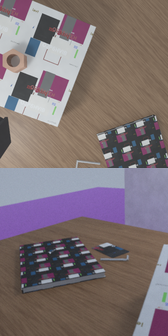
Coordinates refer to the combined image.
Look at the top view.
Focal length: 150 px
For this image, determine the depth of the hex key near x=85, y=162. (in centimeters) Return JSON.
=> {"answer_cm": 39.5}
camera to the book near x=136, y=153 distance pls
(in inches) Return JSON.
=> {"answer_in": 15.7}
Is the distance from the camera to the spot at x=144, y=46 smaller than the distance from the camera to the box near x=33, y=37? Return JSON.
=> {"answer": false}
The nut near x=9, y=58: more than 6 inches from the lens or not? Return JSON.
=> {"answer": true}
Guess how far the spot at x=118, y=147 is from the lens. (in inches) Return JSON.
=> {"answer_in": 15.5}
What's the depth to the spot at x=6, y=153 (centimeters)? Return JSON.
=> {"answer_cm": 38.3}
